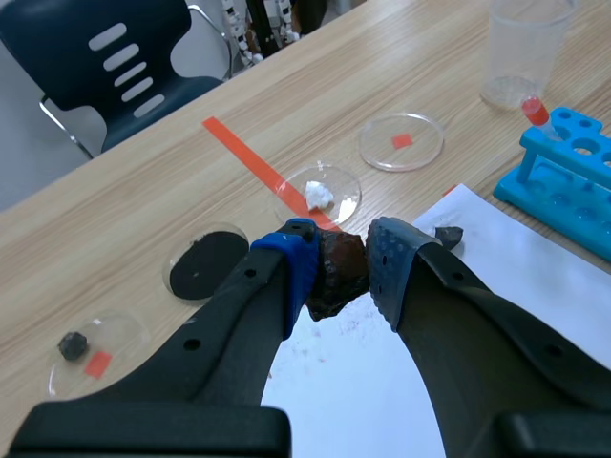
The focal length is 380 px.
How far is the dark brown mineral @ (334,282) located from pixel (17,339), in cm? About 37.9 cm.
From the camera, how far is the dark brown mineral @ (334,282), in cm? About 13.9 cm.
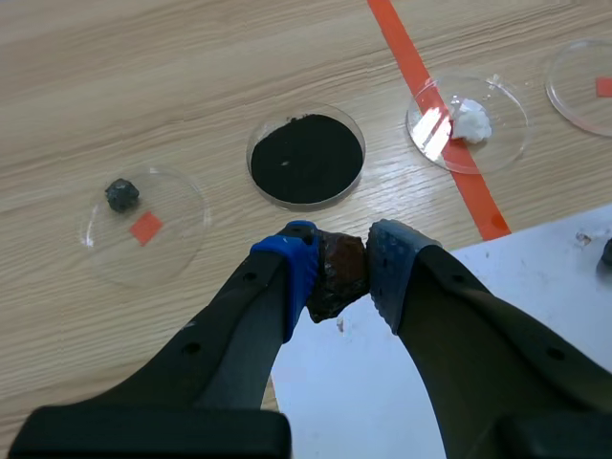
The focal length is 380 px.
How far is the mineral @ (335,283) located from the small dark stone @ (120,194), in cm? About 19.8 cm.
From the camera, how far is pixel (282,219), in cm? About 27.4 cm.
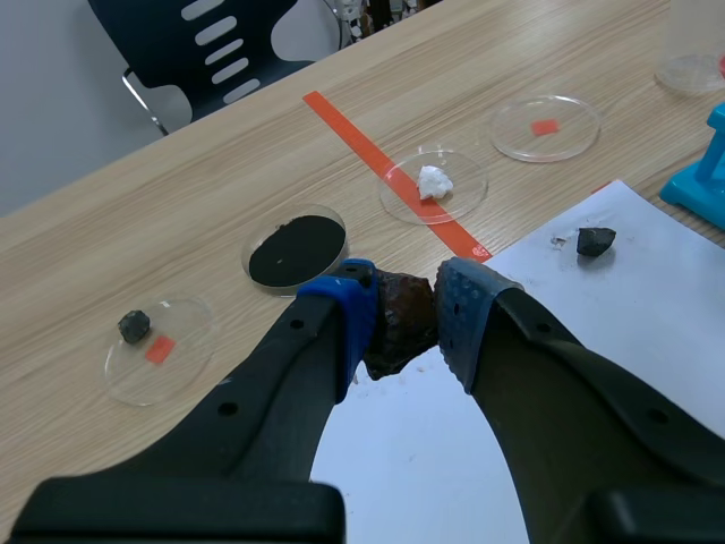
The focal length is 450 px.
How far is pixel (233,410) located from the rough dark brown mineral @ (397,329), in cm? About 7.0 cm.
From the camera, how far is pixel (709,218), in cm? About 29.8 cm.
